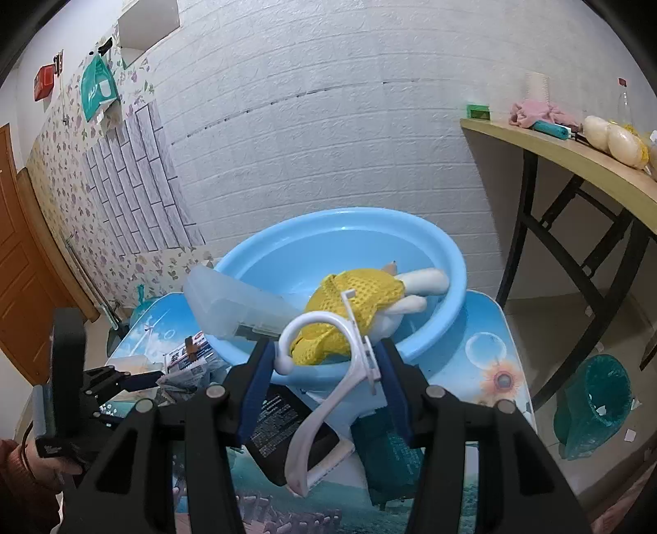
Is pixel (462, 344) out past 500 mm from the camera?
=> no
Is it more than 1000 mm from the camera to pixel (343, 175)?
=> no
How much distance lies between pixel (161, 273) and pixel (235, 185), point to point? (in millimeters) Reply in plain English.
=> Roughly 660 mm.
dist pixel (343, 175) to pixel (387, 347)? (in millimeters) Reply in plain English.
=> Just about 636 mm.
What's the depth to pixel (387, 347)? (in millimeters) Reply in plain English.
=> That's 108 mm.
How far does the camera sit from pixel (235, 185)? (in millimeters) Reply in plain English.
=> Somewhere near 720 mm.
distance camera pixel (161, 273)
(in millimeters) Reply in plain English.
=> It's 1035 mm away.
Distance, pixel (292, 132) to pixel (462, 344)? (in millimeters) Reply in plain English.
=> 637 mm
